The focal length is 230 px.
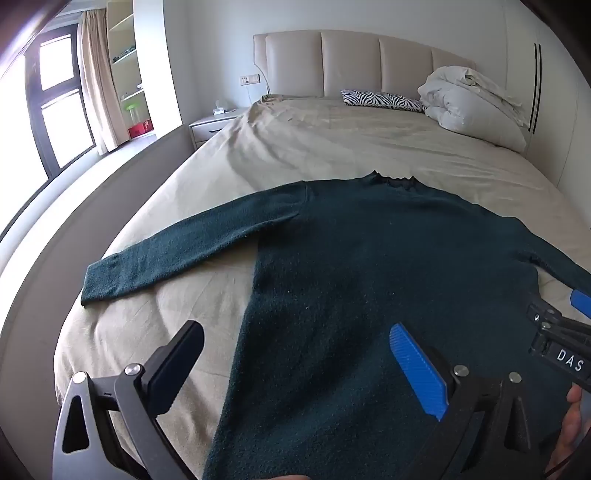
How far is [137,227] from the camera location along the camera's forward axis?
0.384m

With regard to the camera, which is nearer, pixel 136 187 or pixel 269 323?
pixel 269 323

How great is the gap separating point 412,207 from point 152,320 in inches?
17.36

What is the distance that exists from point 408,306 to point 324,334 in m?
0.104

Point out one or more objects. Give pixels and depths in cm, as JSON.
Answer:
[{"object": "dark teal knit sweater", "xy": [369, 258], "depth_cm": 28.6}, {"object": "nightstand", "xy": [214, 123], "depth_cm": 156.4}]

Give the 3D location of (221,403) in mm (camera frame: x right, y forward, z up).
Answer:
(-69, 172, -140)

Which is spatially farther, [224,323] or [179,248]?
[179,248]

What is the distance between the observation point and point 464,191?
0.423 m

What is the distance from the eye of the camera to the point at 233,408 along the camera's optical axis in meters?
0.164

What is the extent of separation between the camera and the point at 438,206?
35.8 centimetres

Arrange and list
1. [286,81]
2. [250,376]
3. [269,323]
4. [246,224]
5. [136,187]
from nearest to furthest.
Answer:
[250,376] < [269,323] < [246,224] < [136,187] < [286,81]

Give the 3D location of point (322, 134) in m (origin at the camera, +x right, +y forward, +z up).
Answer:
(0.097, 0.701, 0.414)

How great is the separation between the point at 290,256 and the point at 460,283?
237 millimetres

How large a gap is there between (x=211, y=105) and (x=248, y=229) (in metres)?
2.186

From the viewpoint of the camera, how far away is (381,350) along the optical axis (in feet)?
0.661

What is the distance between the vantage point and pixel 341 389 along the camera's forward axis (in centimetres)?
17.8

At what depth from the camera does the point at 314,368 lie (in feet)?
0.633

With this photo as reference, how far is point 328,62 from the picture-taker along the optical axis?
1.273 metres
